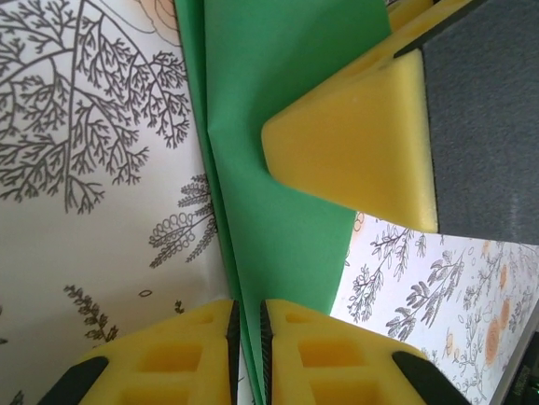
Question: For the tool to point directly at the smooth bright-green paper sheet @ (272, 24), does it move up or down in the camera picture?
Answer: up

Question: What lateral offset do the fingertips have to make up to be aligned with the smooth bright-green paper sheet @ (272, 24), in mm?
Answer: right: 5

Question: Forward gap along the approach axis between gripper tips and the smooth bright-green paper sheet @ (272, 24), in mm? Leave out the unit.
Answer: 18

